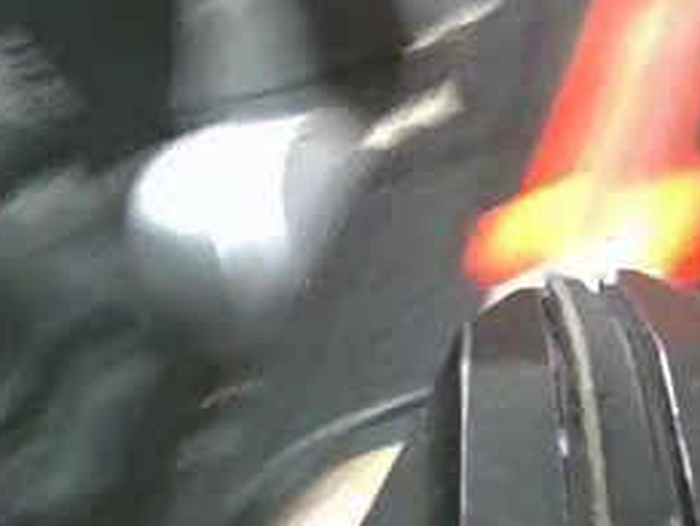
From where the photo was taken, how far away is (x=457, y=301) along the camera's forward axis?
0.154 metres

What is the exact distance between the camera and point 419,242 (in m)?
0.163

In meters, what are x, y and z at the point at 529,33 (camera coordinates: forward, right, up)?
(0.190, 0.033, 0.042)

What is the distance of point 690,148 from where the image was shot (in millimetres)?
162

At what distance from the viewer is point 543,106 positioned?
177 millimetres

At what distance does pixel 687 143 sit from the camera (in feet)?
0.534

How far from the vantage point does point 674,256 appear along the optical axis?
150mm

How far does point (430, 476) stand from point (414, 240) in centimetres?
9.5

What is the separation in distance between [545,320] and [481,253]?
0.078 m

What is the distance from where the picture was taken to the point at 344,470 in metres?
0.134

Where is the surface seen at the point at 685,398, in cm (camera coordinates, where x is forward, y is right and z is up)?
(7.1, 2.3, -0.9)

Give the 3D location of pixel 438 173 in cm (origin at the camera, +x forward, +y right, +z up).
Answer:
(17.1, 1.5, 1.5)

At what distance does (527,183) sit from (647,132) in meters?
0.022

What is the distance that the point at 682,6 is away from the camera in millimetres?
184

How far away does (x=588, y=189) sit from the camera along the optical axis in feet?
0.534
